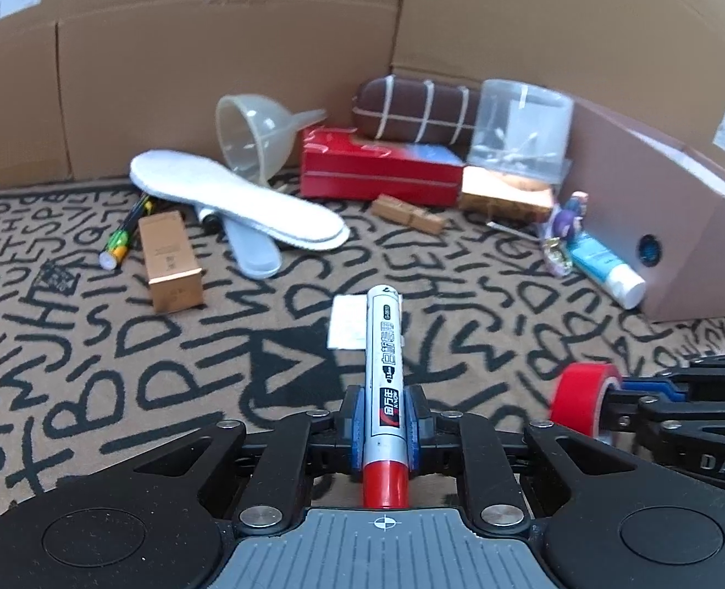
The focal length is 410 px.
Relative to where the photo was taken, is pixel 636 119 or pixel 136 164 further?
pixel 636 119

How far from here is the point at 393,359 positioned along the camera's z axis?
150 millimetres

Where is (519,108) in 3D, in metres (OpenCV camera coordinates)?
(0.139, -0.167, 0.321)

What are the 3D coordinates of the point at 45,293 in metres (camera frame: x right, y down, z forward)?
(-0.219, -0.001, 0.221)

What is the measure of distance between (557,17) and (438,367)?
1.342ft

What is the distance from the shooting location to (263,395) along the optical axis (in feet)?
0.627

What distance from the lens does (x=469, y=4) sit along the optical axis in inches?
13.01

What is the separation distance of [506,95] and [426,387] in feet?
0.888

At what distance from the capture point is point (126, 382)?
18.2 cm

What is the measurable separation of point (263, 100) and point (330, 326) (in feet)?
0.730

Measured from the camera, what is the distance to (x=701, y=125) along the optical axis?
1.466ft

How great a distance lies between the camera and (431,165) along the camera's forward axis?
33.9cm

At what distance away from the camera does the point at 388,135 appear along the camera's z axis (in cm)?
36.8

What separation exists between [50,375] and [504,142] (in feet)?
1.268

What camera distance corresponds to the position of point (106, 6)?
0.839ft

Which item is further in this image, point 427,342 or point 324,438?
point 427,342

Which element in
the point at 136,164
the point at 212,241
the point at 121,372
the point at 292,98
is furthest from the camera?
the point at 292,98

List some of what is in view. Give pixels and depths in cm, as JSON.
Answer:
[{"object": "silver board marker", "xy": [385, 365], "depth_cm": 14.7}, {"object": "white insole", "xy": [232, 200], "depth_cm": 30.9}]
